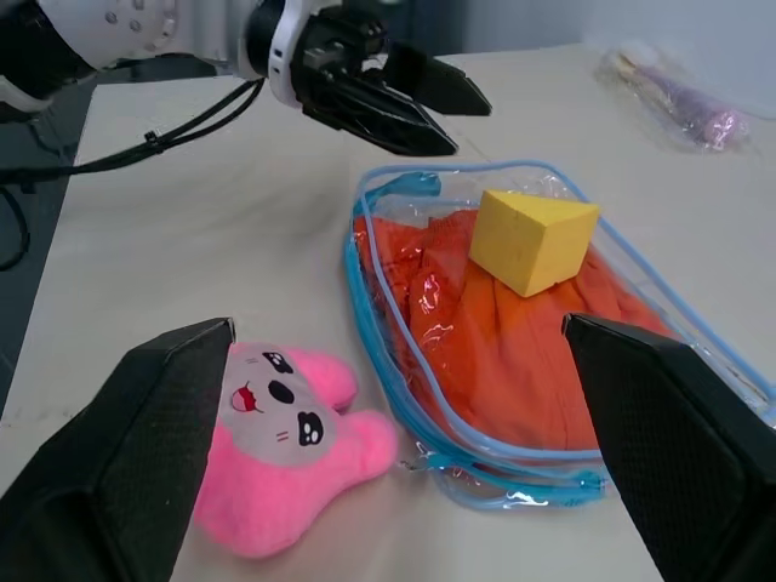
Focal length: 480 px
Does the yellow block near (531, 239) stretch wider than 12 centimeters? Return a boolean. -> false
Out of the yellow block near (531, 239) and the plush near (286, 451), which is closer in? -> the plush
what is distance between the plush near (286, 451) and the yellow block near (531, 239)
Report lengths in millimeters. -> 170 millimeters
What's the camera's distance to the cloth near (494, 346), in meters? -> 0.255 meters
